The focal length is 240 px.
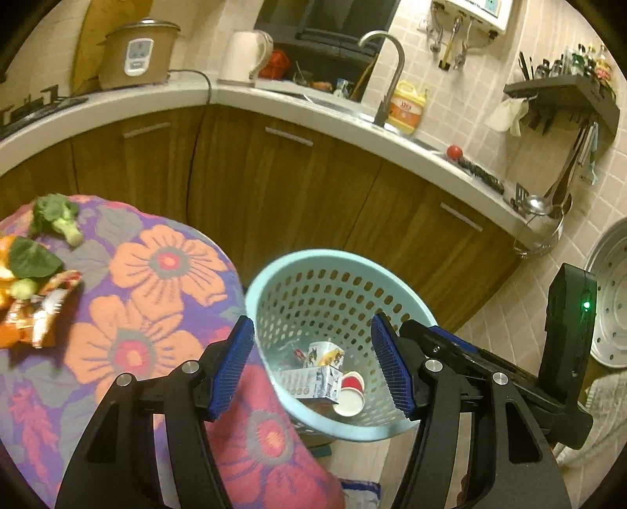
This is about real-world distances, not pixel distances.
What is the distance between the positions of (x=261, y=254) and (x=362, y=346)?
53.3 centimetres

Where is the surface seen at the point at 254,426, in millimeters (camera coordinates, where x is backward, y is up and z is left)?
(-121, -105, 37)

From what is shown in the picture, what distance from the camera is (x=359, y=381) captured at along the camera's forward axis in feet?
1.23

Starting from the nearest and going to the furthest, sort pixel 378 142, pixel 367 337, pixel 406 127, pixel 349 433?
pixel 349 433, pixel 367 337, pixel 378 142, pixel 406 127

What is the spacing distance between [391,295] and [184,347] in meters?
0.32

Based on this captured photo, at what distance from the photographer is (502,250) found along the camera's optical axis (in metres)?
0.53

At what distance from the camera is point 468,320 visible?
0.70m

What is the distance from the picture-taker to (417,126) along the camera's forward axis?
88.0 centimetres

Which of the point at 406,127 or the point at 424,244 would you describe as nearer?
the point at 424,244

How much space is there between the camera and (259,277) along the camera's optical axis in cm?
28.4

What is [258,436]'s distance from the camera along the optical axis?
0.12m

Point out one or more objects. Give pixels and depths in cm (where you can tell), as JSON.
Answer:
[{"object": "flowered cloth", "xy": [129, 313], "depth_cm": 14.3}, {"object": "pale blue perforated basket", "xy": [274, 274], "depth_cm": 29.8}, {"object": "red paper cup", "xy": [351, 396], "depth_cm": 34.8}, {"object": "orange wrapper", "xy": [35, 313]}, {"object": "white milk carton", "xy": [310, 386], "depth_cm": 32.7}]

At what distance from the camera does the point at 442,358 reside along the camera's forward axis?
0.13 m

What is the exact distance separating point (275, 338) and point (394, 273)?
1.425ft

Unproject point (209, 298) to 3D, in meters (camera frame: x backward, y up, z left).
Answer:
(-0.180, -0.031, 0.083)

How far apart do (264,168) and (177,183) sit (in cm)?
27.1

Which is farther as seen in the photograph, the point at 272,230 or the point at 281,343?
the point at 272,230

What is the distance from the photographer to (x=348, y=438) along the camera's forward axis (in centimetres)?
16.9
